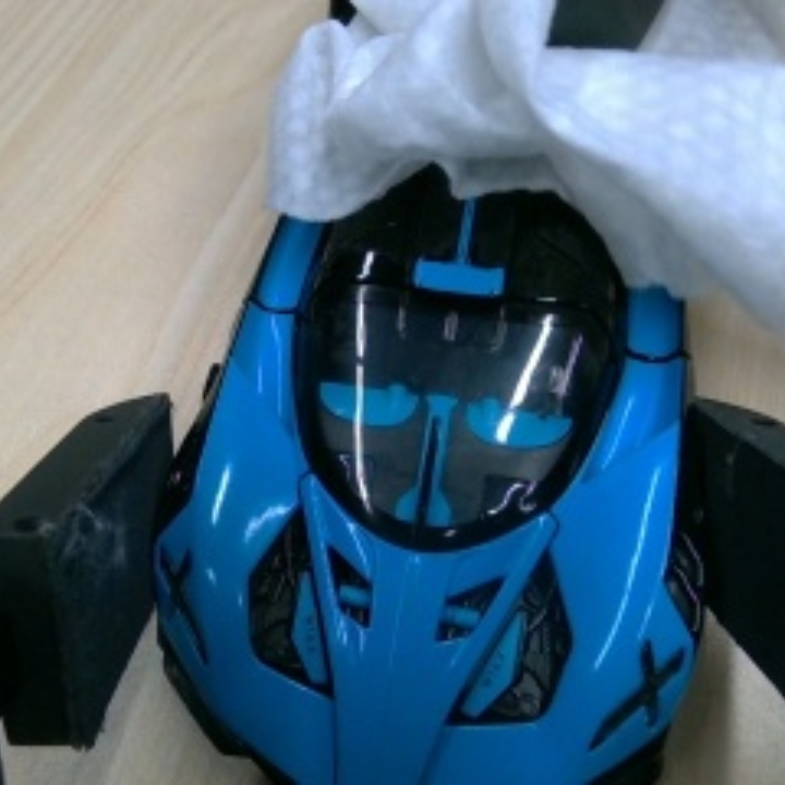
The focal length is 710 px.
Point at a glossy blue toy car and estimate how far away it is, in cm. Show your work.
Pixel: (430, 570)
Endpoints: (170, 478), (674, 472)
Size in the image = √((674 − 170)² + (478 − 472)²) = 504 px
Real size ≈ 5.7 cm
Distance from the camera = focal length × real size ÷ size in the image = 710 × 5.7 ÷ 504 = 8.0 cm
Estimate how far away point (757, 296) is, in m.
0.081
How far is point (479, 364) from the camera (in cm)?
8.3
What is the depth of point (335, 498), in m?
0.079
